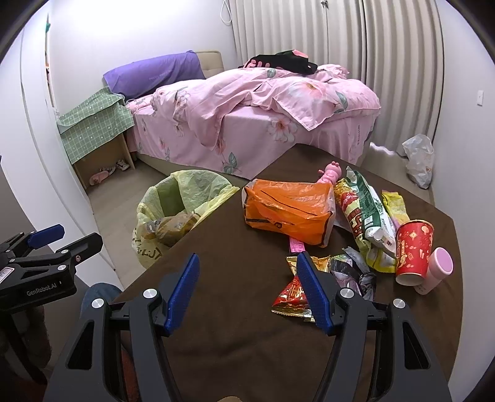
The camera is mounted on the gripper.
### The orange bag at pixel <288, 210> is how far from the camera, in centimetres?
around 26.3 cm

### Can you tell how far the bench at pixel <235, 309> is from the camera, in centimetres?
around 20.7 cm

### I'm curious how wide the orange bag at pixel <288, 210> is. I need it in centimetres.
around 13.6 cm

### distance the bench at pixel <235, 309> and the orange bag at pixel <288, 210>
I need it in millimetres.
around 149 mm

